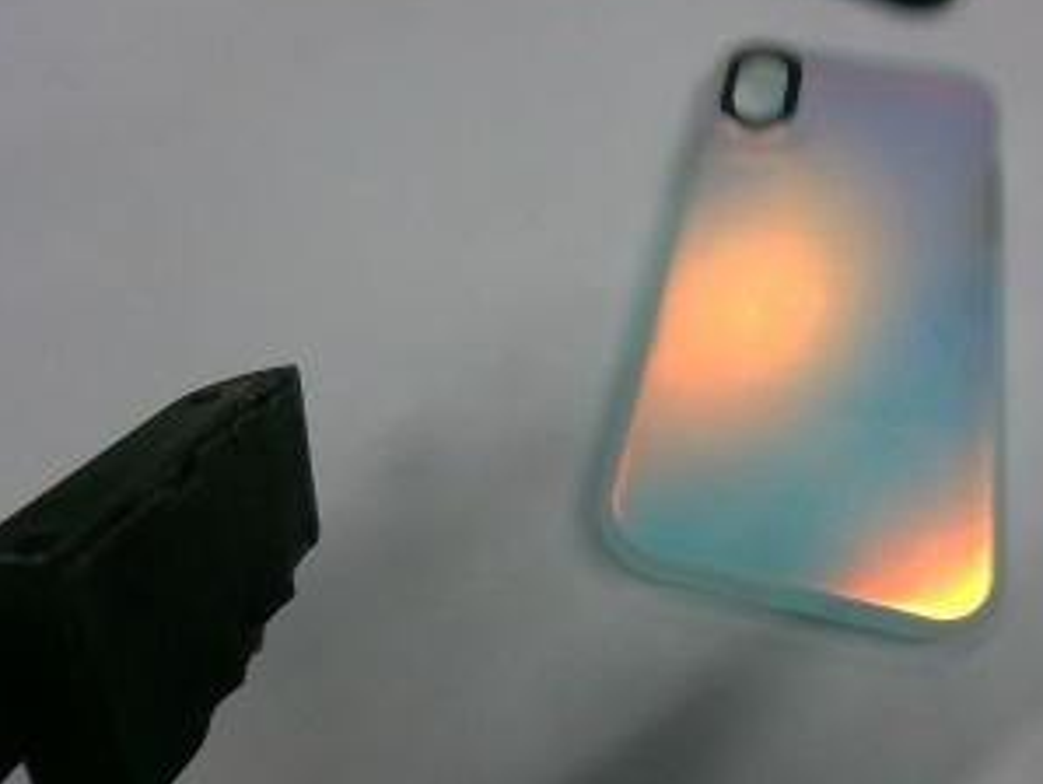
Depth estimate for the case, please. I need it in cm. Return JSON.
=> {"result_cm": 17.3}
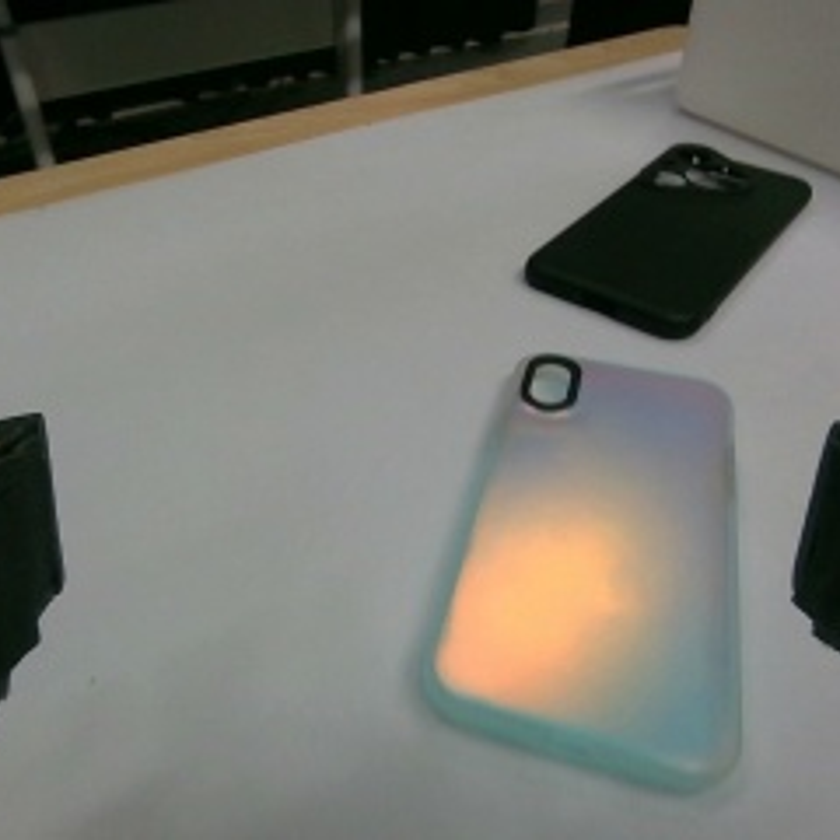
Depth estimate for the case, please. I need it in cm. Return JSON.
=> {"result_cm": 21.6}
